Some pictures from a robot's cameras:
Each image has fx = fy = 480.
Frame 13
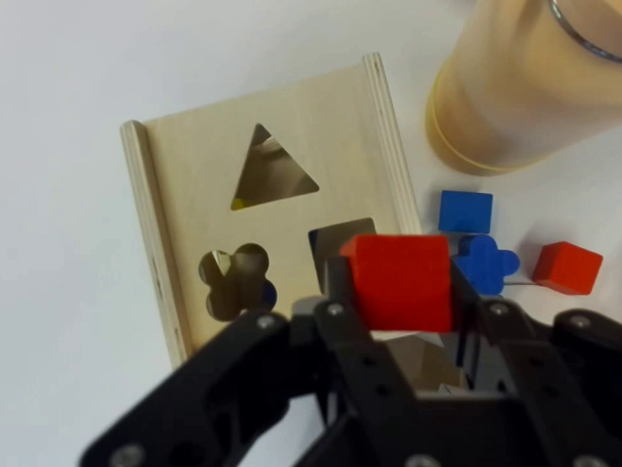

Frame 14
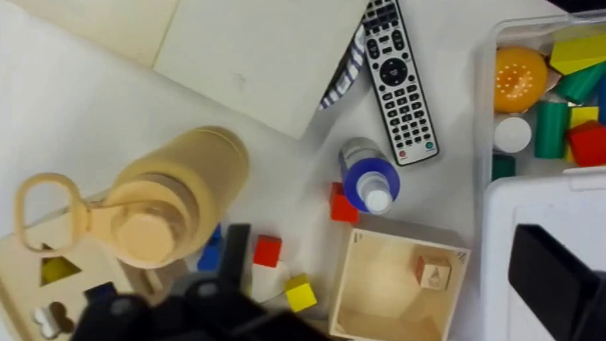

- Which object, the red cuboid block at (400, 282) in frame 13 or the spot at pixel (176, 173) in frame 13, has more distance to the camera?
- The spot at pixel (176, 173) in frame 13.
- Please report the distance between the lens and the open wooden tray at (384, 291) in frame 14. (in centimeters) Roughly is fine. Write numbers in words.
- Sixty-one centimetres.
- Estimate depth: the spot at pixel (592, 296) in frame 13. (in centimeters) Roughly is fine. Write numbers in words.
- Thirty-six centimetres.
